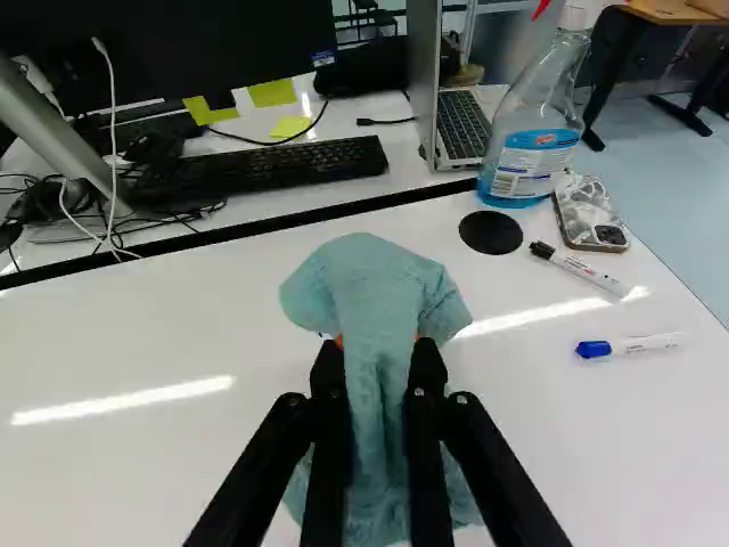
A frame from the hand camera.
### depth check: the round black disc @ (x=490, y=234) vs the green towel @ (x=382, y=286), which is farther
The round black disc is farther.

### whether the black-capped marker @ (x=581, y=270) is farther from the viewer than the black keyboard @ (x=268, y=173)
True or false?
False.

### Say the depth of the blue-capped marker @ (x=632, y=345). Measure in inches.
I'd estimate 11.1 inches.

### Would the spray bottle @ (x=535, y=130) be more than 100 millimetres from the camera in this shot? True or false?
True.

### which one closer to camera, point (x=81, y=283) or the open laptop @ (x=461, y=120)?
Point (x=81, y=283) is closest.

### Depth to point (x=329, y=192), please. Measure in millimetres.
About 463 millimetres.

